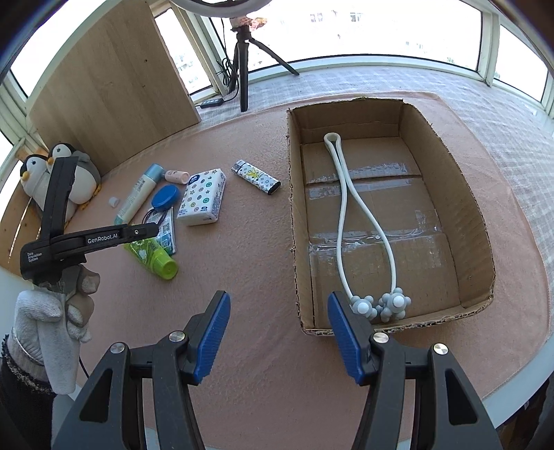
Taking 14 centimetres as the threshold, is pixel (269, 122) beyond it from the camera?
Yes
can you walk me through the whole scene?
an open cardboard box sits on a brownish tabletop with a long white item with knobbly ends inside it. to the left are a few small things, including a deck of cards, a blue round object and a green bottle, next to a gloved hand by a black gripper device. more black and blue gripper fingers reach in from the bottom, and there's a tripod and bright windows at the back.
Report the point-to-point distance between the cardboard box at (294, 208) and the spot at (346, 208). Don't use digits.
Eight centimetres
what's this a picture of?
a table with an open cardboard box and some small items on it, with black and blue grippers reaching in and a gloved hand at the left.
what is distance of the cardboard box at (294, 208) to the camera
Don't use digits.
Eighteen centimetres
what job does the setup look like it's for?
sorting or packing small items
